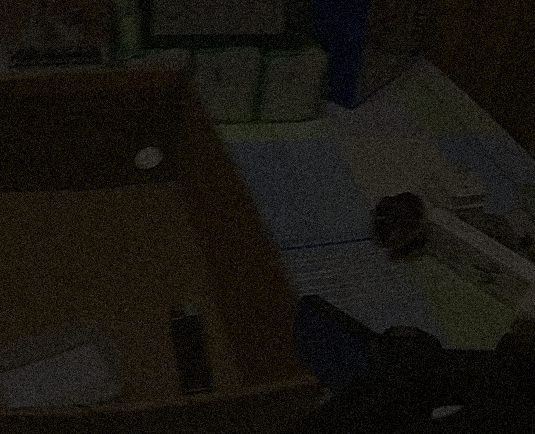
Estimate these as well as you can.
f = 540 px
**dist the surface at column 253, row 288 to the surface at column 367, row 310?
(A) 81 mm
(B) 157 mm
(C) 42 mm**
B

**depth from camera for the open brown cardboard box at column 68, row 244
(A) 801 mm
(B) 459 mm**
B

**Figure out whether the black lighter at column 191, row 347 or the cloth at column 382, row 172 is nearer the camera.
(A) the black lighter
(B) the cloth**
A

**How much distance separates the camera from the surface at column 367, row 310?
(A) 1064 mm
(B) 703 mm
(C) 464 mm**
C

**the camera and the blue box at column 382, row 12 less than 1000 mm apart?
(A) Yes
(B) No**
A

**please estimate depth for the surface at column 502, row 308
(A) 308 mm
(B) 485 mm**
B

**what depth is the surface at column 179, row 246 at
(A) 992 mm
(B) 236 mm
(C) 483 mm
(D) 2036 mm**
C

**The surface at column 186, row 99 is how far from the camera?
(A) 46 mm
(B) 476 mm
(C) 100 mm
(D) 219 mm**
B

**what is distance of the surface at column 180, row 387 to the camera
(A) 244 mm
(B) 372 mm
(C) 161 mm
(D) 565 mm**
B

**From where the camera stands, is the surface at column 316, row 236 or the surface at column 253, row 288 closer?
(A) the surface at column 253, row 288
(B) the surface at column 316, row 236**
A

